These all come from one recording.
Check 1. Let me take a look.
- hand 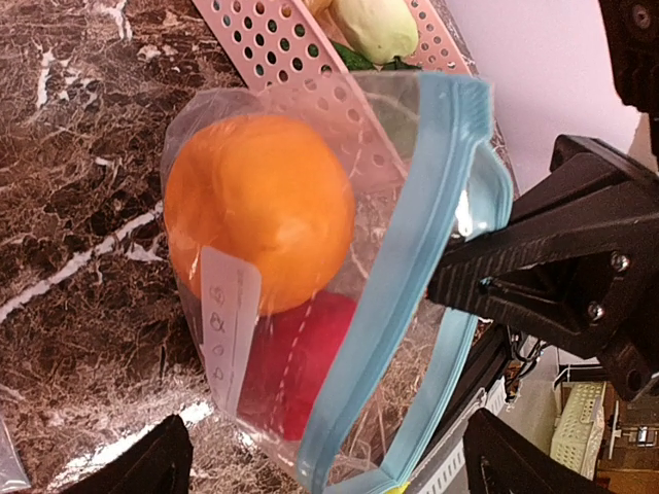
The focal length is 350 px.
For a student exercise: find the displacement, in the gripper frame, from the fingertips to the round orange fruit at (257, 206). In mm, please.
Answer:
left: 19 millimetres, up: 59 millimetres, forward: 27 millimetres
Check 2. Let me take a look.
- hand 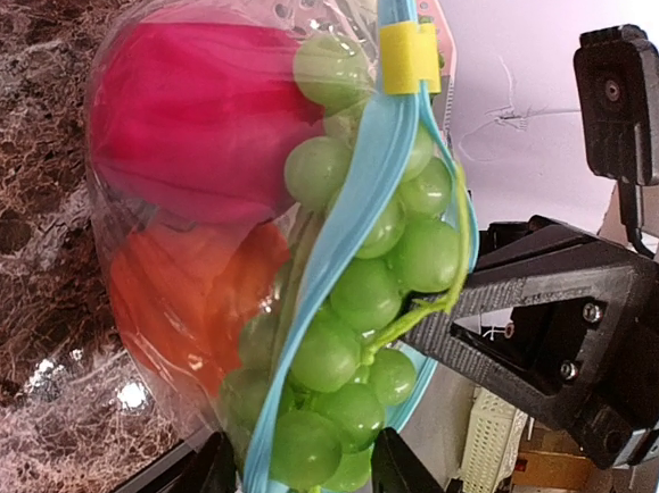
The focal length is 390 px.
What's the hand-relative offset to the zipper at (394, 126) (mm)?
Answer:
right: 18 millimetres, up: 78 millimetres, forward: 16 millimetres
